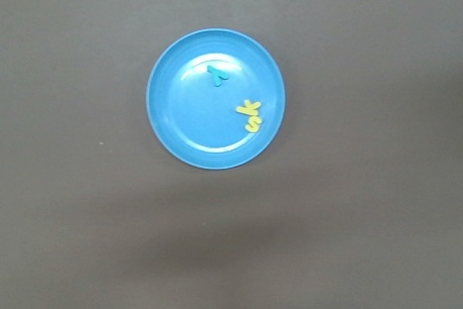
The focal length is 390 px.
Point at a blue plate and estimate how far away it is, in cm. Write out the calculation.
Location: (215, 87)
Edges: (215, 29), (215, 169)
Size in pixels = 169 − 29 = 140 px
True size ≈ 19.7 cm
Depth = focal length × true size ÷ size in pixels = 390 × 19.7 ÷ 140 = 54.9 cm
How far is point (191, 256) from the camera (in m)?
0.641
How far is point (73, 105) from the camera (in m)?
0.578
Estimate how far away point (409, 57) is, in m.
0.575
